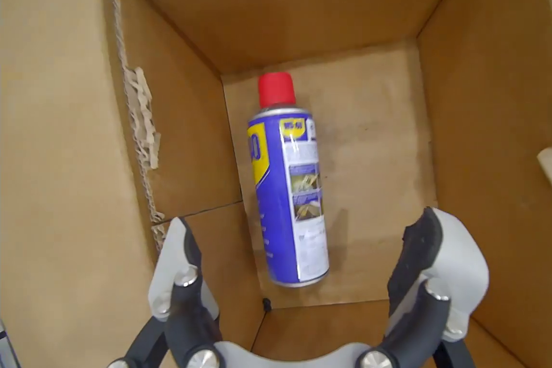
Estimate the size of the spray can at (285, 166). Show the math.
Physical size ≈ 19.2 cm
Opposite edges: (272, 73), (303, 286)
Apparent size = sqrt((303 - 272)^2 + (286 - 73)^2) = 215 px
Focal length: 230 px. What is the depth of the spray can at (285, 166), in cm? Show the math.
Distance = focal length * physical size / apparent size = 230 * 19.2 / 215 = 20.5 cm
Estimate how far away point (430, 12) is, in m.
0.187
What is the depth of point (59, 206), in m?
0.121
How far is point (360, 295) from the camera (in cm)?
27.5
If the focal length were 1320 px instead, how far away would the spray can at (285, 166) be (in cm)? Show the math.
Distance = focal length * physical size / apparent size = 1320 * 19.2 / 215 = 117.9 cm
